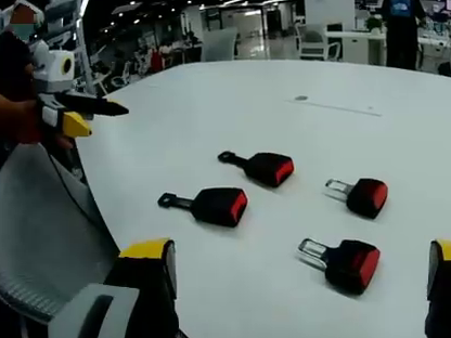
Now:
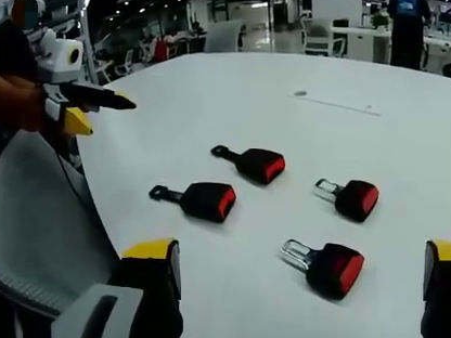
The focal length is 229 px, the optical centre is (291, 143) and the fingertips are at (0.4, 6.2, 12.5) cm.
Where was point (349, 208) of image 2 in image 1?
[360, 206]
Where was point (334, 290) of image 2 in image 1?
[353, 285]
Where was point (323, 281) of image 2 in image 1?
[342, 277]
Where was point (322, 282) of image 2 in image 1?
[341, 278]
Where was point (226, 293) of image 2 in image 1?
[243, 295]
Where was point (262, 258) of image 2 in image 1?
[279, 259]
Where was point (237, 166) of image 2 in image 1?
[246, 170]
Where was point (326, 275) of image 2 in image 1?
[345, 271]
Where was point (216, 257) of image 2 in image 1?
[230, 260]
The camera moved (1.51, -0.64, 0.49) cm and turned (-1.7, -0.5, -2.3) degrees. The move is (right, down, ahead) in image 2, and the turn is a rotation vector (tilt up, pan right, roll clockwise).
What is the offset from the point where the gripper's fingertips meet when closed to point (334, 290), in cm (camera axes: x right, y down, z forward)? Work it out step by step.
Match in image 1: (353, 285)
Lens distortion: too large to triangulate
Depth by eye ~ 18.6 cm
Right of the camera ~ 4.2 cm
Down from the camera ~ 14.4 cm
From the fingertips = (right, down, depth) - fingertips = (4.2, 14.4, 18.6) - (0.4, 6.2, 12.5) = (3.8, 8.2, 6.1) cm
Would closing now pinch that exact spot? no
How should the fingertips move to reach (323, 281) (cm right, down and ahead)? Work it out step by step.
Match in image 1: (342, 277)
Lens distortion: too large to triangulate
Depth by eye ~ 18.8 cm
Right of the camera ~ 3.1 cm
Down from the camera ~ 13.2 cm
From the fingertips = (right, down, depth) - fingertips = (3.1, 13.2, 18.8) - (0.4, 6.2, 12.5) = (2.7, 7.0, 6.3) cm
Would closing now pinch that exact spot? no
